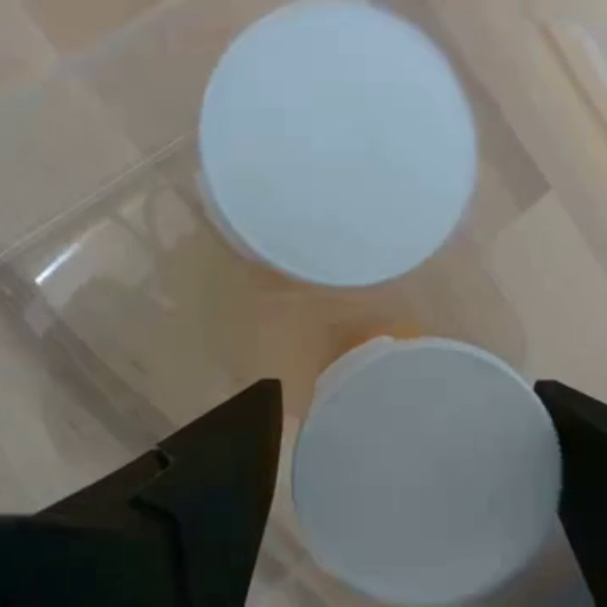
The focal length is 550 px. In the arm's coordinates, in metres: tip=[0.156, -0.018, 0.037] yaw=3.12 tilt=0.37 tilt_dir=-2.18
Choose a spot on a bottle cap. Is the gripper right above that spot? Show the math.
Bottle cap: pixel (425, 464)
Spot straight below the gripper: (414, 398)
Offset right in the picture: about -0.006 m (measured in the arm's xy plane; from this camera angle, the point appears right of the landing spot)
Offset up in the picture: about -0.005 m
Picture right, in the arm's axes = (cos(yaw), sin(yaw)) = (cos(3.12), sin(3.12)) = (-1.000, 0.022)
Picture up, in the arm's axes = (-sin(yaw), cos(yaw)) = (-0.022, -1.000)
Move = offset right * picture right + offset up * picture up = -0.006 * (-1.000, 0.022) + (-0.005) * (-0.022, -1.000) = (0.006, 0.005) m
New position = tip + move = (0.156, -0.018) + (0.006, 0.005) = (0.162, -0.013) m
Distance to move = sqrt(0.006^2 + 0.005^2) = 0.008 m
Lined up (within 0.02 m)? 0.008 < 0.02, so yes
